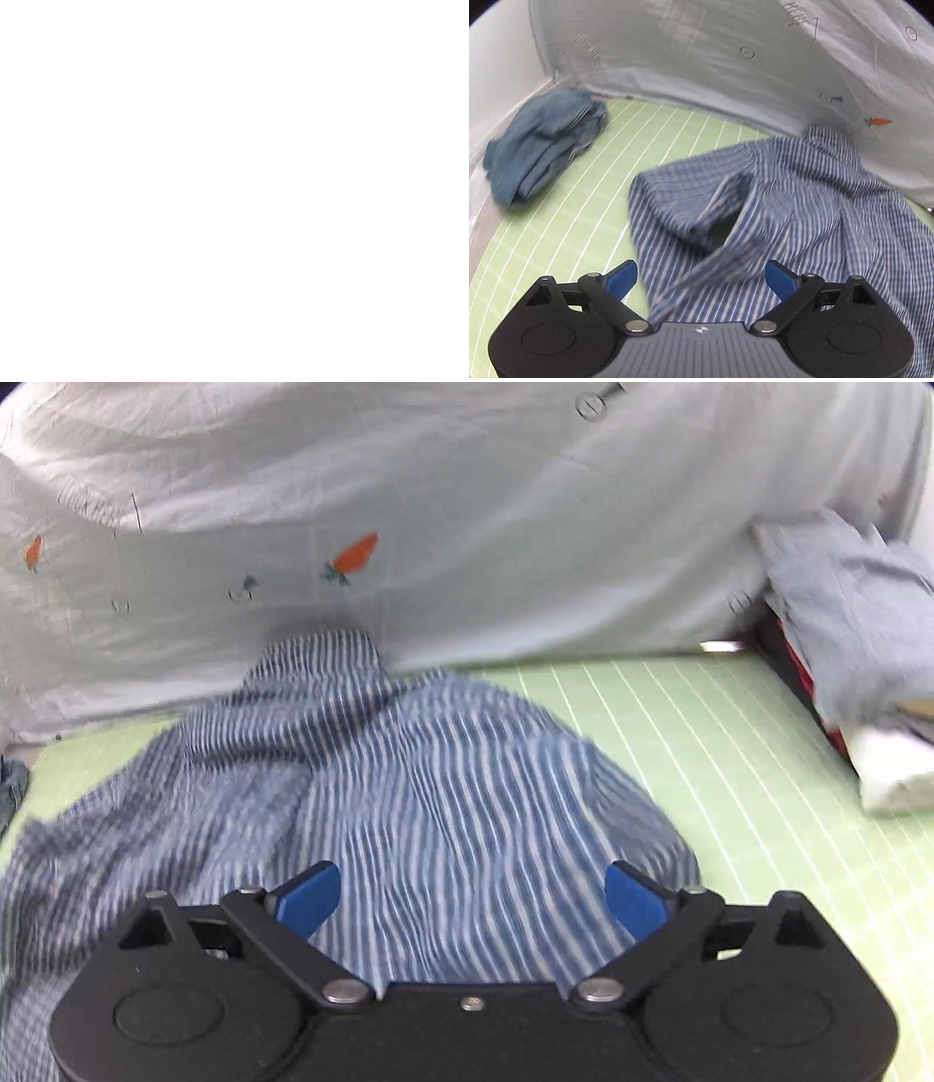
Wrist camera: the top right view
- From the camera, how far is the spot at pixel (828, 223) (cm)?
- Approximately 31.5 centimeters
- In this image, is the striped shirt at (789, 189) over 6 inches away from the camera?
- Yes
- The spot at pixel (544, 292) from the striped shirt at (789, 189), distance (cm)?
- Approximately 35.9 centimeters
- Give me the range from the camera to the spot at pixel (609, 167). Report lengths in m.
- Approximately 0.334 meters
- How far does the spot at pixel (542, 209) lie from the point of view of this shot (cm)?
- Approximately 27.0 centimeters
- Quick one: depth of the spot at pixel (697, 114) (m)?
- Approximately 0.455 meters
